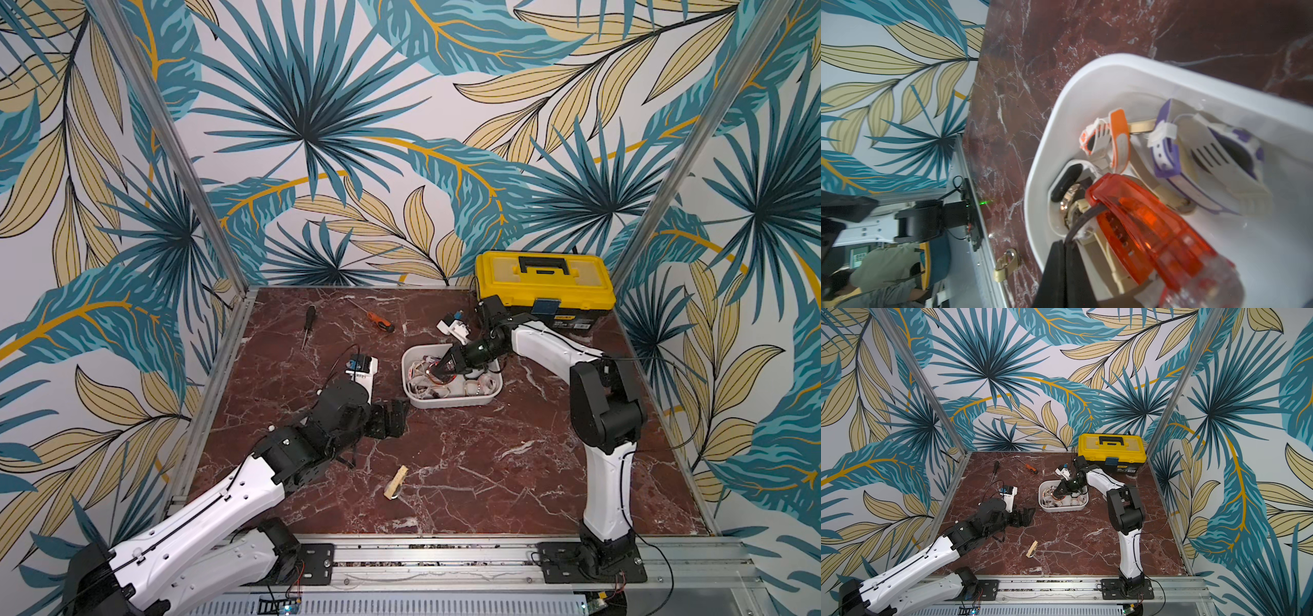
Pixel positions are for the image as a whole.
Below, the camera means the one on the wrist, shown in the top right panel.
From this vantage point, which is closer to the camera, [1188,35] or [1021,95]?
[1188,35]

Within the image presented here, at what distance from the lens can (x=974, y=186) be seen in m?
0.505

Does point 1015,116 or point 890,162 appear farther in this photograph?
point 890,162

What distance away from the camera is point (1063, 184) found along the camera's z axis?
0.170 meters

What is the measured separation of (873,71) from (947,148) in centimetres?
30.1

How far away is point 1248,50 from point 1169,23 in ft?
0.186

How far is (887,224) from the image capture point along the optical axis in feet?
1.246

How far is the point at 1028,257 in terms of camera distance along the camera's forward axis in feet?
0.943

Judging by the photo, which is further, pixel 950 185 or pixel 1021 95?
pixel 950 185

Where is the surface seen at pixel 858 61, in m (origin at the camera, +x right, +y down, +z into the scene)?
(-0.506, -0.208, 0.427)

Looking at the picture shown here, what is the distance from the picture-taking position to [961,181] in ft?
1.900

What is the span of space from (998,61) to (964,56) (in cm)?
23.5

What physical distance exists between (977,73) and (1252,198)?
580mm

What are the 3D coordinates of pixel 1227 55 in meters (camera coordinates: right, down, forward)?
(0.108, -0.058, 0.113)

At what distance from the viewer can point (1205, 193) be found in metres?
0.091

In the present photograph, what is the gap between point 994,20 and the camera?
40.9 cm

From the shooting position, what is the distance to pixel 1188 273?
0.068m
